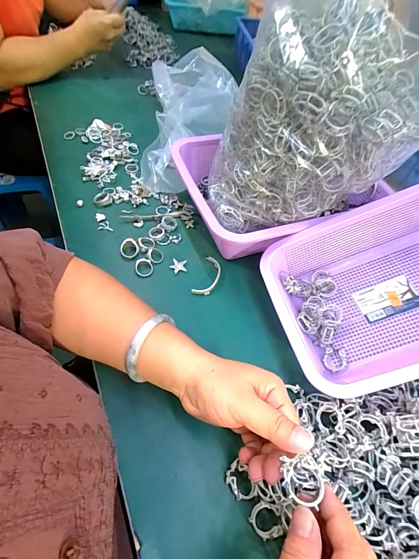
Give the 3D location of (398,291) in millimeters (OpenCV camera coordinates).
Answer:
(236, 15, 358)

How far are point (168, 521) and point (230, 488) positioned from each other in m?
0.060

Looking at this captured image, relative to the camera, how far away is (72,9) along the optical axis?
0.659 meters

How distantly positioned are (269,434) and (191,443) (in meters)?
0.114

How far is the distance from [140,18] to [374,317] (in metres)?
0.990

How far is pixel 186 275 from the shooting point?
39.5 cm

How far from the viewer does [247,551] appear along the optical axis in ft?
0.792

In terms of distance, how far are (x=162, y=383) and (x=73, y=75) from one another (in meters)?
0.722

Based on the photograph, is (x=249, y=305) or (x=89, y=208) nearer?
(x=249, y=305)

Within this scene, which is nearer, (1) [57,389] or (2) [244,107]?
(1) [57,389]

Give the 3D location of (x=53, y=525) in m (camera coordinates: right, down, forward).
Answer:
(-0.093, 0.146, 0.170)

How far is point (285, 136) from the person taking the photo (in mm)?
281

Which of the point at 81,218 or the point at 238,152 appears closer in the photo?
the point at 238,152

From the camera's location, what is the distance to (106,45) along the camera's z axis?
63.1 centimetres

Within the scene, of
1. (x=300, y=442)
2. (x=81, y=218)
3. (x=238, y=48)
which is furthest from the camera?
(x=238, y=48)

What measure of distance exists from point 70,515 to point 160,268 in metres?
0.269

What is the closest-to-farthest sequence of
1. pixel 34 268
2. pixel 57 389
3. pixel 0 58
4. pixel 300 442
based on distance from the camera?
pixel 300 442 → pixel 57 389 → pixel 34 268 → pixel 0 58

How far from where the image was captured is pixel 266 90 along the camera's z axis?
0.272m

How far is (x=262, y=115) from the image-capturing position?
0.285 m

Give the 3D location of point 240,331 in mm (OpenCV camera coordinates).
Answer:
(40, 65, 364)

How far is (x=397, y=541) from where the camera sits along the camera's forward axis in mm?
231

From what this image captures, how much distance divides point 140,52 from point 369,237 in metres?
0.706

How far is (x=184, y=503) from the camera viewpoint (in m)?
0.255
